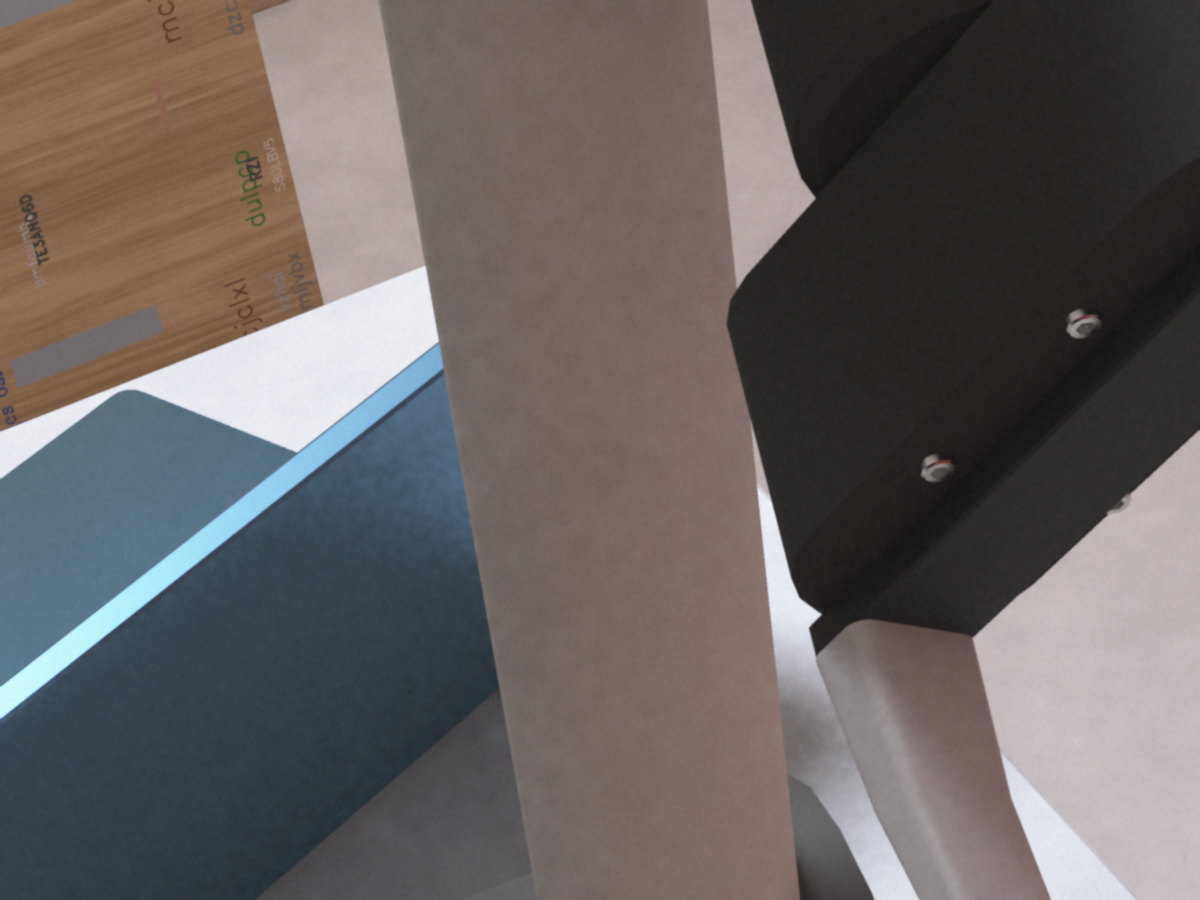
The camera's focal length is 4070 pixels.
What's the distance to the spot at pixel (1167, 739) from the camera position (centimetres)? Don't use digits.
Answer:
two hundred twenty-six centimetres
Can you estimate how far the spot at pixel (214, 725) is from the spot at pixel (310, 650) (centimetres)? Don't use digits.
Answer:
four centimetres
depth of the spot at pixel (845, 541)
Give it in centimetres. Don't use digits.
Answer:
fifty-six centimetres
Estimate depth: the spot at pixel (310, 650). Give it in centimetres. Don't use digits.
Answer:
one hundred five centimetres
